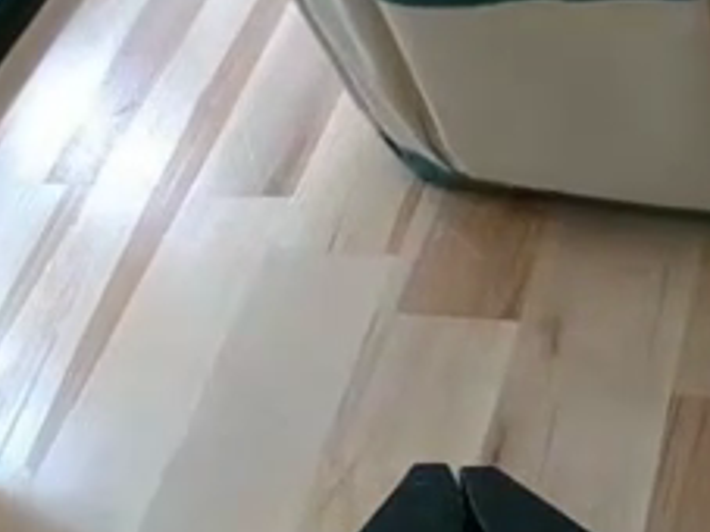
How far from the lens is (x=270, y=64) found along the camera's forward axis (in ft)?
1.327

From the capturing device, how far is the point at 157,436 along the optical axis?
0.979ft

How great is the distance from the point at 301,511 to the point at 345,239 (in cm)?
9.6

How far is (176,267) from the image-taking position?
34.5 centimetres

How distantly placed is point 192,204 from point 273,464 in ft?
0.393

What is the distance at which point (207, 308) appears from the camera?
0.328 metres

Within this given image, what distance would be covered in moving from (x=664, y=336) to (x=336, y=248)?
10.9 centimetres

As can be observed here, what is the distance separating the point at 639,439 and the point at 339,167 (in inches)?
5.89

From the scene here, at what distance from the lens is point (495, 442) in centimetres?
25.9

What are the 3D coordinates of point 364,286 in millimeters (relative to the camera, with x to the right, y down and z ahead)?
(3, 7, 311)

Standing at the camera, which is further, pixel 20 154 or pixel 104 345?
pixel 20 154

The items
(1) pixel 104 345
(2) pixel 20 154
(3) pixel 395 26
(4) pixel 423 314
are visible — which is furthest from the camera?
(2) pixel 20 154

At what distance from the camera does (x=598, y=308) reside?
276mm

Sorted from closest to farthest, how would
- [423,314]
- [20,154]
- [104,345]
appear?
[423,314]
[104,345]
[20,154]

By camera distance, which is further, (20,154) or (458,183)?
(20,154)

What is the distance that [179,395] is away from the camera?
1.004ft

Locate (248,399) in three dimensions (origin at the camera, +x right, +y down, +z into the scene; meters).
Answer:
(-0.031, 0.039, 0.297)

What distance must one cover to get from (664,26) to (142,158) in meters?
0.232

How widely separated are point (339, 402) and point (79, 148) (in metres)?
0.185

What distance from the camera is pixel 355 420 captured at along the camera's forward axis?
10.97 inches

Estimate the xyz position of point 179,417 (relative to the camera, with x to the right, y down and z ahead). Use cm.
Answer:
(-5.2, 4.5, 30.0)

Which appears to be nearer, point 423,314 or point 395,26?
point 395,26

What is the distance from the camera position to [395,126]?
296 mm
